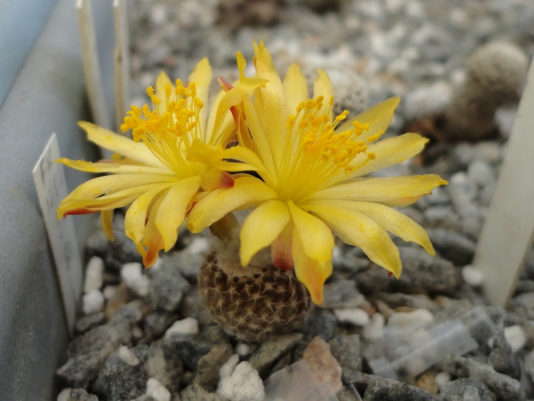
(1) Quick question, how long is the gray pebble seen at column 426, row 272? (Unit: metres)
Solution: 0.011 metres
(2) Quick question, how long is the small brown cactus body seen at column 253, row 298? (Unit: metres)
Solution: 0.017 metres
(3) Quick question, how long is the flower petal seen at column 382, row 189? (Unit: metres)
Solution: 0.019 metres
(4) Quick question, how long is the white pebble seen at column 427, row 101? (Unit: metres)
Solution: 0.012 metres
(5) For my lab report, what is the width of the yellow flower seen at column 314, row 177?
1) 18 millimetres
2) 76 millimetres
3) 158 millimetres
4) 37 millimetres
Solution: 4) 37 millimetres
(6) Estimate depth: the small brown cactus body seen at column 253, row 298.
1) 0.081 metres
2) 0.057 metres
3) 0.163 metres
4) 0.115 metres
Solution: 4) 0.115 metres
